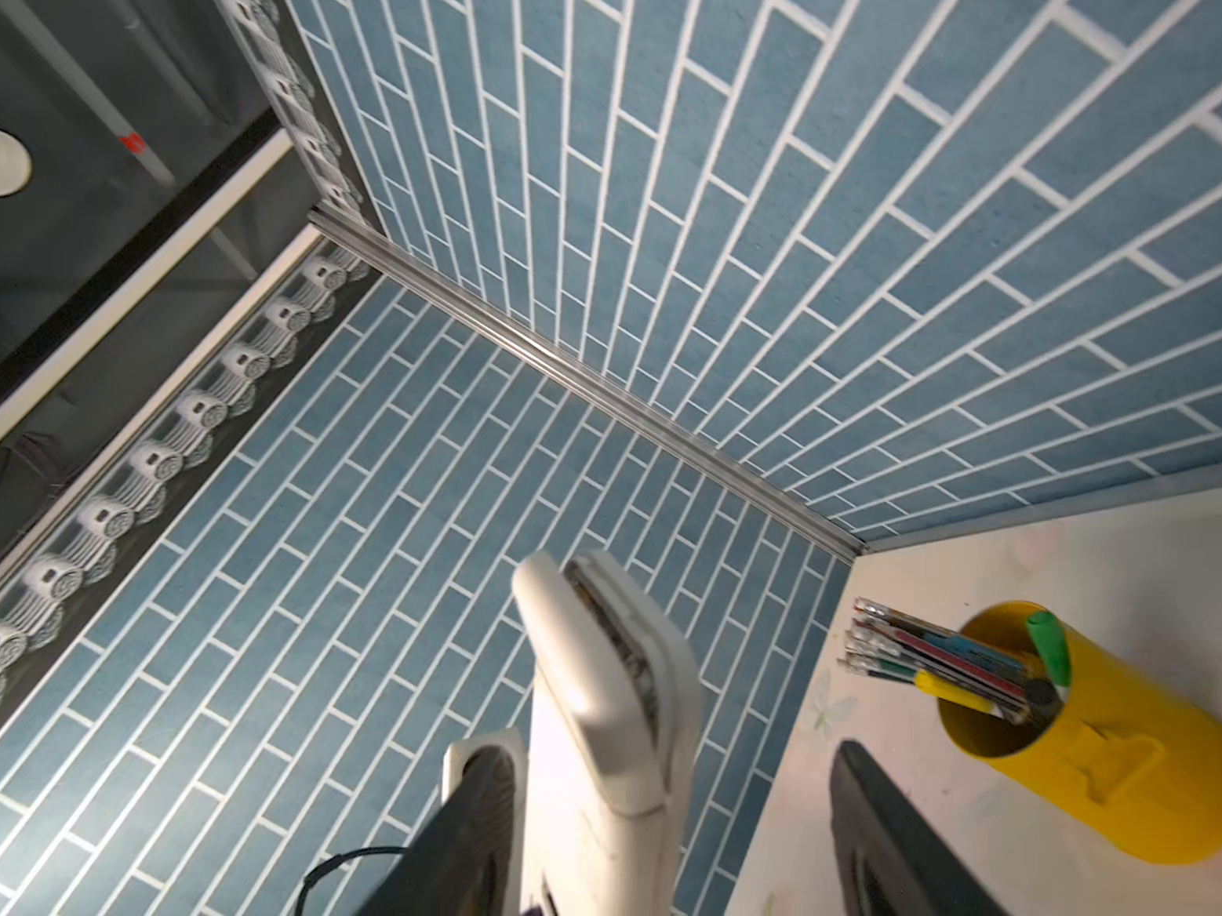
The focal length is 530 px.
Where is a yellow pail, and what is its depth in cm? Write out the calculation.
Pixel: (1133, 761)
Edge pixels: (1061, 807), (1143, 677)
Size in pixels = sqrt((1143 - 1061)**2 + (807 - 677)**2) = 154 px
Physical size ~ 8.0 cm
Distance from the camera = focal length * physical size / size in pixels = 530 * 8.0 / 154 = 27.5 cm
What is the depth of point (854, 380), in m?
0.534
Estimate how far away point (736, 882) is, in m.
0.719
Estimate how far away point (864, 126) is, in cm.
33.0
